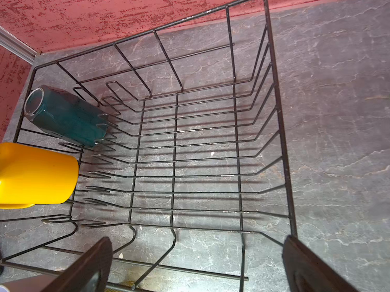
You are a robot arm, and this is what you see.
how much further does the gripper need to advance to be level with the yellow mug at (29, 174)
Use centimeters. 14.2 centimeters
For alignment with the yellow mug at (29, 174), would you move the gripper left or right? left
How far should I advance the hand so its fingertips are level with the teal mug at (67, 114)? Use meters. 0.227 meters
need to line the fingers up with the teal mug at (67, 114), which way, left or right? left
